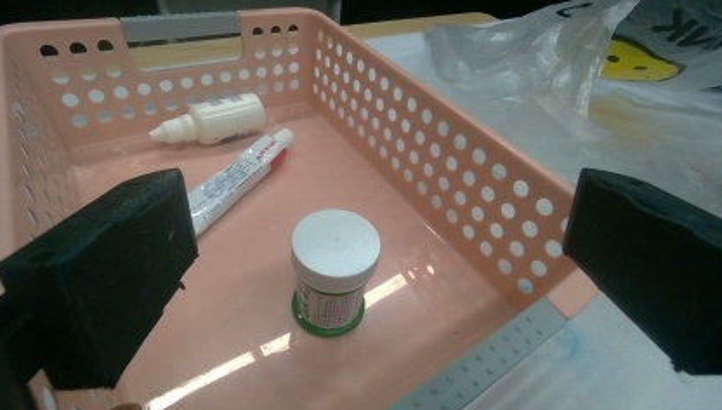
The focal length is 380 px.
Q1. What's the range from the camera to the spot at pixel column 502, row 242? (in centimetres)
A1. about 21.4 cm

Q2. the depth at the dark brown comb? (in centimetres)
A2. dark brown comb not found

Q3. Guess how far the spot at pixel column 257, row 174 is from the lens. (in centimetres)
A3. about 26.0 cm

